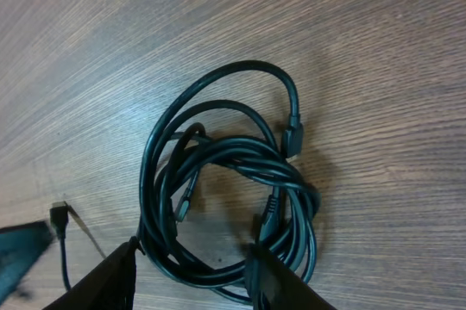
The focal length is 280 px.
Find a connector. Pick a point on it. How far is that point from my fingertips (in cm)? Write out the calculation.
Where the fingertips would meet: at (194, 257), depth ~ 9.5 cm
Connector: at (292, 136), depth ~ 18.1 cm
Ahead = object depth - fingertip depth = 18.1 - 9.5 = 8.6 cm
Right of the fingertips ~ 6.4 cm
Down from the fingertips ~ -4.7 cm
Total distance = sqrt(ahead**2 + right**2 + down**2) = sqrt(8.6**2 + 6.4**2 + (-4.7)**2) = 11.7 cm
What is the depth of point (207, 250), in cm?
24.5
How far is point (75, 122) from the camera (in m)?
0.328
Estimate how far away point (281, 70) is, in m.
0.177
